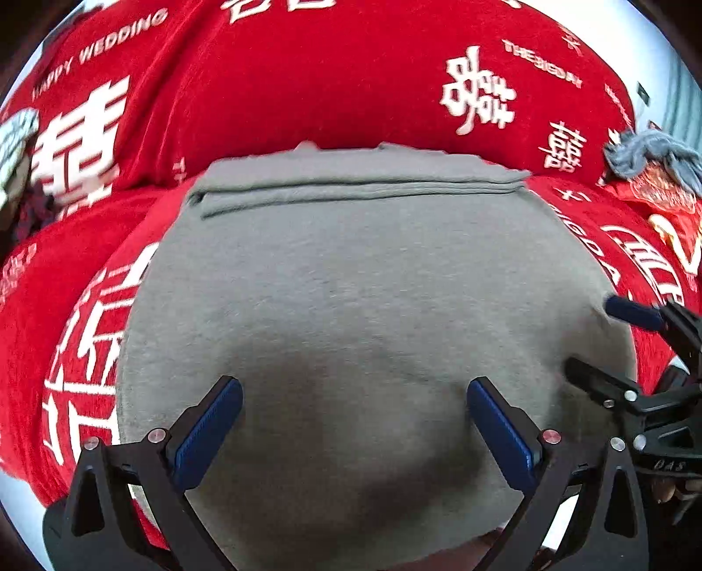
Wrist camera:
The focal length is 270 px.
Where in the image do you see the red spread, and how far from the camera (in cm)?
(307, 88), 34.0 cm
Give a pixel on a grey garment, and its distance along the optical axis in cm.
(360, 286), 16.1 cm
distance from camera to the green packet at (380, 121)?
not visible
Estimate the distance that separates the spot at pixel (439, 253) and the spot at pixel (213, 196).
21.0 cm
